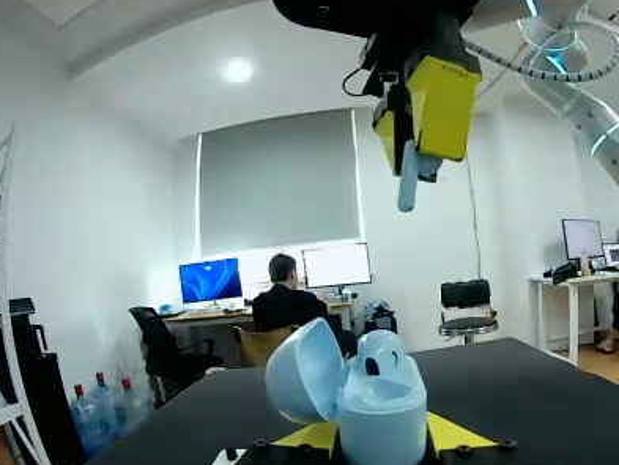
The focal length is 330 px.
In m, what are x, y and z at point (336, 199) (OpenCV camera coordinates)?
(0.234, -0.298, 2.981)

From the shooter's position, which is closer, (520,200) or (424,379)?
(424,379)

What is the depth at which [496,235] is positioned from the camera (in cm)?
262.2

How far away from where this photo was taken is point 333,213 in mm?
2966

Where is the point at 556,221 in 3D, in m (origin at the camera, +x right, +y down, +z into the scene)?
(2.169, -0.189, 2.374)

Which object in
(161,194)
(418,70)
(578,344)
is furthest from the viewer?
(161,194)

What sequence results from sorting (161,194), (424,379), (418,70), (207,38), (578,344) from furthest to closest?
(161,194)
(578,344)
(207,38)
(424,379)
(418,70)

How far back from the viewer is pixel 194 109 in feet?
9.144

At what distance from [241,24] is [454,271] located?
254.3 centimetres

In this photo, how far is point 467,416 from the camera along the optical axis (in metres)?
0.301

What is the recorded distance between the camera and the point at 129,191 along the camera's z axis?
101.74 inches

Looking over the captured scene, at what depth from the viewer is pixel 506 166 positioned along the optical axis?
2616 mm

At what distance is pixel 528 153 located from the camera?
2.511 meters

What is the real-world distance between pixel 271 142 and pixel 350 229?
1.170 m

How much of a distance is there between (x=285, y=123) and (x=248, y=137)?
15.72 inches

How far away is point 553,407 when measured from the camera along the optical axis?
0.259 metres

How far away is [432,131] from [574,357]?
2555 mm

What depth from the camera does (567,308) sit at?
7.171ft

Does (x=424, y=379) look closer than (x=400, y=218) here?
Yes

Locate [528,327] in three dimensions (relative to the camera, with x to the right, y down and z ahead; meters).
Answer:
(1.845, 0.764, 2.289)

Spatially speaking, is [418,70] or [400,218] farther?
[400,218]

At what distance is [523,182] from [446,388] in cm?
276.5

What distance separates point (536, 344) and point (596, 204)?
1.602 metres
